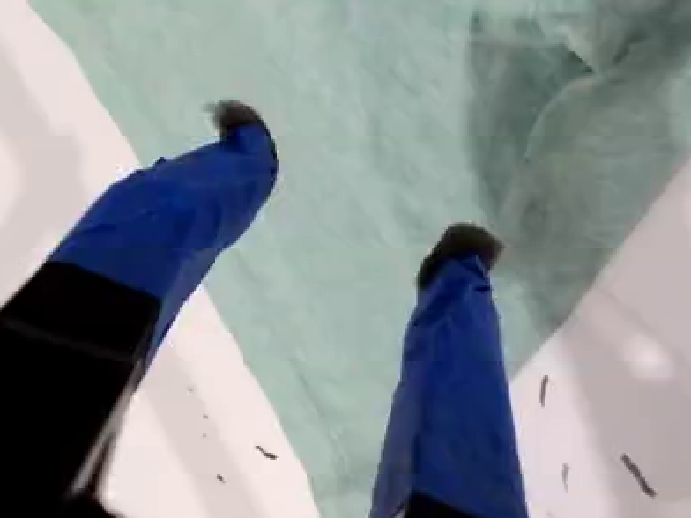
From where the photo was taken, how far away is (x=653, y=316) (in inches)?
10.62

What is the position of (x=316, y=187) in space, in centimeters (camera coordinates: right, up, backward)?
(-1.1, 2.7, -32.7)

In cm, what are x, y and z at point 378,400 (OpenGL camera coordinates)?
(1.3, -5.5, -33.4)

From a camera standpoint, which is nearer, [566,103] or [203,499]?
[566,103]

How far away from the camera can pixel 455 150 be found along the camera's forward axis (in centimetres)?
28.9

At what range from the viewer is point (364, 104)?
0.995 feet

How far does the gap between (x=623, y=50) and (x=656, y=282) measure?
0.239 feet

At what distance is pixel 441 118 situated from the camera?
0.29 meters

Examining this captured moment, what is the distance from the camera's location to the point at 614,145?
10.09 inches

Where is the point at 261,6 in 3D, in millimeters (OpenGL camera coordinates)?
(-29, 89, -314)

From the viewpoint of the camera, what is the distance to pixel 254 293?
0.36 m

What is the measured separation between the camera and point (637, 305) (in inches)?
10.71

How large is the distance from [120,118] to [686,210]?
0.23 metres

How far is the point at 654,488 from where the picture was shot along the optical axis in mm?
281

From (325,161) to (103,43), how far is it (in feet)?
0.37

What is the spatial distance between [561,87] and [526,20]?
0.02 meters

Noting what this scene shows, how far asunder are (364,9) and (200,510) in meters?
0.24

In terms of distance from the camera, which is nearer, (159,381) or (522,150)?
(522,150)

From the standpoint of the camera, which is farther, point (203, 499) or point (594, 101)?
point (203, 499)

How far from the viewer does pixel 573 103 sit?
25.8 cm
